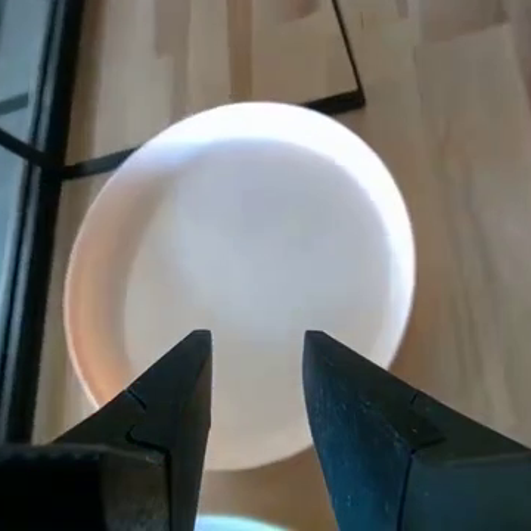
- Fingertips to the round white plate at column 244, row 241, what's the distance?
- Approx. 156 millimeters.
